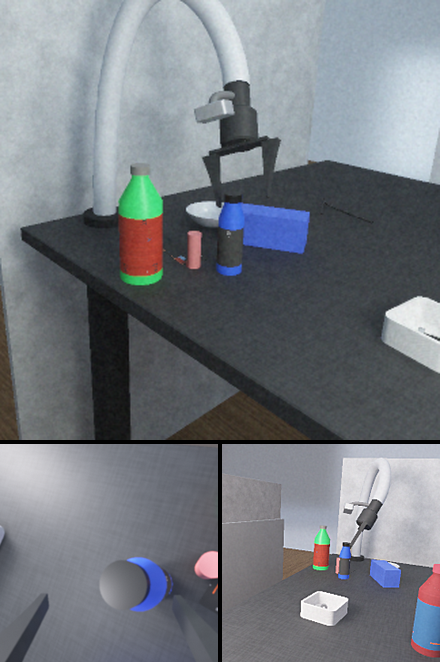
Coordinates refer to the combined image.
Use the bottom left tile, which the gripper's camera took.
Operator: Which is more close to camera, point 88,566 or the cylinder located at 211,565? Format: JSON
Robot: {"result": "cylinder located at 211,565"}
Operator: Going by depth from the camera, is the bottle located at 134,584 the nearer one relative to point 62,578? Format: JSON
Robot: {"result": true}
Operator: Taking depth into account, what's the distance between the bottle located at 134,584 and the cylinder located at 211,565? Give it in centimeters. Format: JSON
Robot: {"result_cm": 9.3}
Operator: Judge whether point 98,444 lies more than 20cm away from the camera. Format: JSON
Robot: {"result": true}
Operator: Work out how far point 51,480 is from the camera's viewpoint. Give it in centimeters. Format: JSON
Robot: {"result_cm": 32.9}
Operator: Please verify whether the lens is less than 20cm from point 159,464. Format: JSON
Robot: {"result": false}
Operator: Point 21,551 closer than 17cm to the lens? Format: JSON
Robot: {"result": false}
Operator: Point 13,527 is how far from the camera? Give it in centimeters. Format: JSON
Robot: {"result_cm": 34.5}
